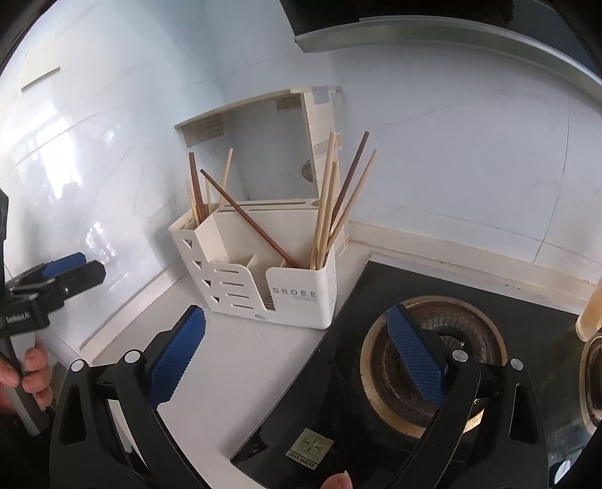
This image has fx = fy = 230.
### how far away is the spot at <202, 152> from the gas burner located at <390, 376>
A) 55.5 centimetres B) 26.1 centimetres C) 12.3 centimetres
A)

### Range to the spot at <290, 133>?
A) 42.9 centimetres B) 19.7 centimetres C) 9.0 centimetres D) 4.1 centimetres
A)

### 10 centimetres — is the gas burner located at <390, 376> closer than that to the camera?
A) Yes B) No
B)

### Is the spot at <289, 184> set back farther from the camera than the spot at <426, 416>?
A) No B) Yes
B)

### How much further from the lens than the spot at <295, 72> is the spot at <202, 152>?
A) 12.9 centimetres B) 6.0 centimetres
A)

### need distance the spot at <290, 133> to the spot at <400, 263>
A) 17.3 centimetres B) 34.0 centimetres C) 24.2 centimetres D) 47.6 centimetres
B)

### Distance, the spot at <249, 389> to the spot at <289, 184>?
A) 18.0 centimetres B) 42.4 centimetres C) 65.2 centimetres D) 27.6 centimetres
B)

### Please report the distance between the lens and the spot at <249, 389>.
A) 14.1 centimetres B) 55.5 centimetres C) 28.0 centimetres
C)

